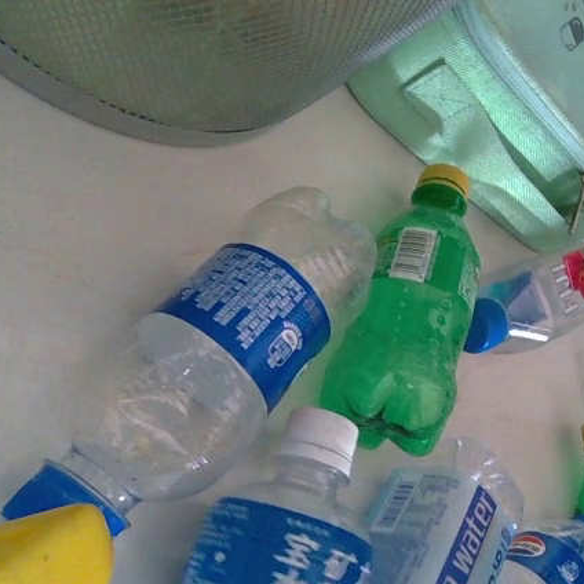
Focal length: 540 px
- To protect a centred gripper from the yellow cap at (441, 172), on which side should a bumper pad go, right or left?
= right
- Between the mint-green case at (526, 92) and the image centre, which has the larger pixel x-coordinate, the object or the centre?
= the object
